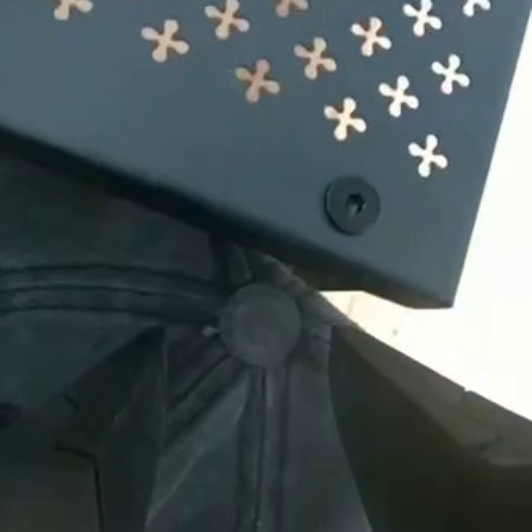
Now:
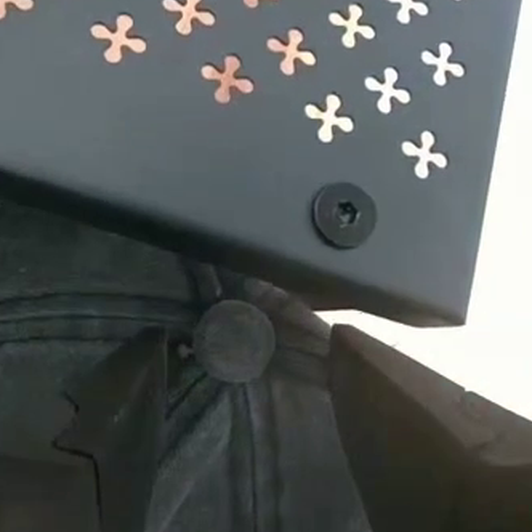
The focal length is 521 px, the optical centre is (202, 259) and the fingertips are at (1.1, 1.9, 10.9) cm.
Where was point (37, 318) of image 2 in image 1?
[68, 286]
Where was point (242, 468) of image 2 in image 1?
[251, 443]
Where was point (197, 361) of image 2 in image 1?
[222, 341]
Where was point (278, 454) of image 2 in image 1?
[287, 432]
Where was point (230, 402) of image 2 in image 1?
[248, 383]
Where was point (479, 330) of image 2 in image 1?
[470, 310]
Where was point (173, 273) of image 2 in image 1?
[202, 253]
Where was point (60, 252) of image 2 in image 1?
[91, 224]
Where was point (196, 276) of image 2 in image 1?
[227, 258]
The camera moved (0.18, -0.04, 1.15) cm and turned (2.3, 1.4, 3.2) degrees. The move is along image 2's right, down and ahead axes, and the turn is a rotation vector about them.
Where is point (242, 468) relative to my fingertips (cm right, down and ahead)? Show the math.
In image 1: (251, 443)
Lens distortion: too large to triangulate
Depth by eye ≈ 12.3 cm
Right of the camera = (x − centre x) × depth ÷ focal length = (242 − 202) × 12.3 ÷ 521 = 0.9 cm
Down from the camera = (y − centre y) × depth ÷ focal length = (468 − 259) × 12.3 ÷ 521 = 4.9 cm
Offset = (right, down, depth) − fingertips = (0.9, 4.9, 12.3) − (1.1, 1.9, 10.9) = (-0.2, 3.0, 1.4) cm
Between the fingers? no
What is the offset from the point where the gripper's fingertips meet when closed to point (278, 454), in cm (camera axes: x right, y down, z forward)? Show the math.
In image 1: (287, 432)
Lens distortion: small
Without the rotation = (287, 432) rotated by (-2.3, -1.4, -3.2) degrees = (285, 450)
Parallax in x = 285 − 278 = 7 px, too small to triangulate
Depth by eye ≈ 12.4 cm
Right of the camera = (x − centre x) × depth ÷ focal length = (278 − 202) × 12.4 ÷ 521 = 1.8 cm
Down from the camera = (y − centre y) × depth ÷ focal length = (454 − 259) × 12.4 ÷ 521 = 4.6 cm
Offset = (right, down, depth) − fingertips = (1.8, 4.6, 12.4) − (1.1, 1.9, 10.9) = (0.7, 2.7, 1.5) cm
Between the fingers? no
